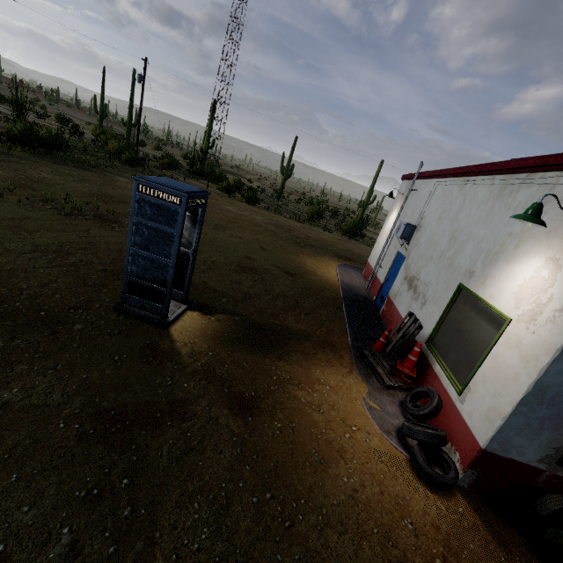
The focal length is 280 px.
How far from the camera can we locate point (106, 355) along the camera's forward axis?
461 centimetres

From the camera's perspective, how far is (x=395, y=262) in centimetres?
1052

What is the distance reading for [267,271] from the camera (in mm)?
10758

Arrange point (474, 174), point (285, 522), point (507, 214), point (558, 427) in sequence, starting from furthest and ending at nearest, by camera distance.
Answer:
point (474, 174), point (507, 214), point (558, 427), point (285, 522)

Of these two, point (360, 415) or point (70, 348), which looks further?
point (360, 415)

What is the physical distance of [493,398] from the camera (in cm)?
419

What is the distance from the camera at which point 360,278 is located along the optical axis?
13812 mm

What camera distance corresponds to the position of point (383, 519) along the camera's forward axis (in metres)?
3.52

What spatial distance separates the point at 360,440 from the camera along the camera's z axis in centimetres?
458

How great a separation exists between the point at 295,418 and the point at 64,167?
19.9 metres

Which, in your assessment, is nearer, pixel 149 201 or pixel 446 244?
pixel 149 201

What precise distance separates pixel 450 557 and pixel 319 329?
4883mm

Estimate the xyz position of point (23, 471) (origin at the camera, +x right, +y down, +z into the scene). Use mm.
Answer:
(-2637, 1936, 2875)

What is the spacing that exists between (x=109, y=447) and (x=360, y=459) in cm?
342

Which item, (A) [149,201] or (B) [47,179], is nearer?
(A) [149,201]

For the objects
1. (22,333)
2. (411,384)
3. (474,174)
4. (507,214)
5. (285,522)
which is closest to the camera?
(285,522)

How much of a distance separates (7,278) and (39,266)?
2.52 ft

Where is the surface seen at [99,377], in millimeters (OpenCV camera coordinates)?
(-2695, 1429, 4176)

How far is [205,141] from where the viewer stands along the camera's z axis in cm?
3662

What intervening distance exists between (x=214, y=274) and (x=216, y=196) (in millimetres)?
19398

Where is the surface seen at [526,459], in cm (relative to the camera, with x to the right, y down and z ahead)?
(354, 258, 407)

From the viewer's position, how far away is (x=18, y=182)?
1134 cm

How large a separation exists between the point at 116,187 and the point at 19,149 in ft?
21.7
